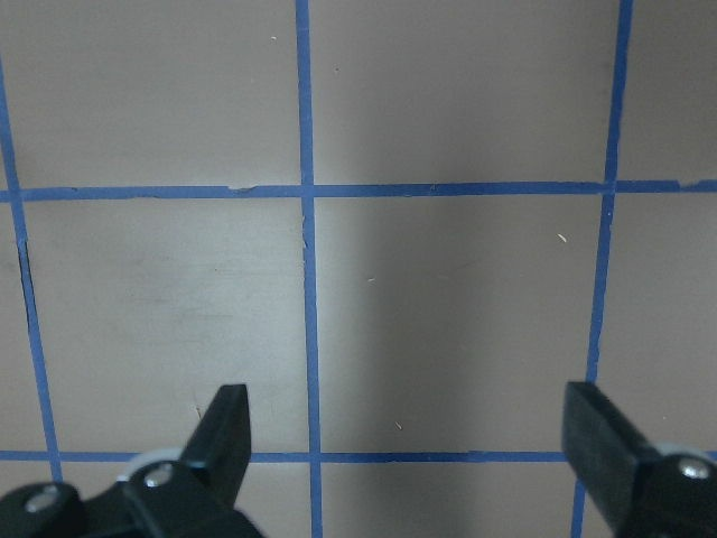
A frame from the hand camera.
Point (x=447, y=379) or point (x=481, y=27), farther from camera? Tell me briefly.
Farther: point (x=447, y=379)

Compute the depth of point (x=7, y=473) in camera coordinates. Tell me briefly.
Depth: 47.9 cm.

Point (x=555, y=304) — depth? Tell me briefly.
43.5 cm.

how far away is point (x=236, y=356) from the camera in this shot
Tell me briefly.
45.0 cm from the camera.

